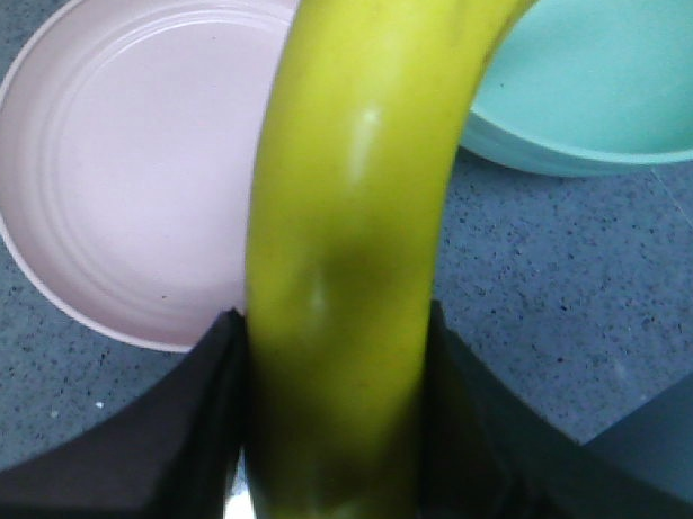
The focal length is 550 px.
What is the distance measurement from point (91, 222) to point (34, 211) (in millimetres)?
25

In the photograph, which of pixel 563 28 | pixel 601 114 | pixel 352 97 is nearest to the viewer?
pixel 352 97

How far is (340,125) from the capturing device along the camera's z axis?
96mm

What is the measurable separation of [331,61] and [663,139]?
20.7 centimetres

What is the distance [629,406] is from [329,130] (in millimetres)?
246

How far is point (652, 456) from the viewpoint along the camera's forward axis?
0.272 meters

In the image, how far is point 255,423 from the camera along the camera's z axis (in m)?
0.113

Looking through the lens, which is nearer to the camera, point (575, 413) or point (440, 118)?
point (440, 118)

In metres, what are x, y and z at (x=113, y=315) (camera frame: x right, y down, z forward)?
(-0.104, 0.025, 0.249)

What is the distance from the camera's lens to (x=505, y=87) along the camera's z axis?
29.5cm

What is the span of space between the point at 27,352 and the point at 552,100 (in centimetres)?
29.0

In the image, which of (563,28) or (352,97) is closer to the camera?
(352,97)

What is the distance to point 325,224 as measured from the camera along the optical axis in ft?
0.321

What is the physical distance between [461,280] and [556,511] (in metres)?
0.222

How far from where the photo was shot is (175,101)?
284 millimetres

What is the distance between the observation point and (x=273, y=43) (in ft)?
0.961

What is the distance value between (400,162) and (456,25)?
0.087 feet

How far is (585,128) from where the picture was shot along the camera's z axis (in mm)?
280

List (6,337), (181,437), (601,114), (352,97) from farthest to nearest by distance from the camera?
(601,114), (6,337), (352,97), (181,437)

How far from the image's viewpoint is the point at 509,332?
0.278 m

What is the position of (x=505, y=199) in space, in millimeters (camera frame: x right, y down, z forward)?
(84, -32, 291)

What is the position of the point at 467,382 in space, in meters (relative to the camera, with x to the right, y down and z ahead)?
(0.020, 0.021, 0.095)
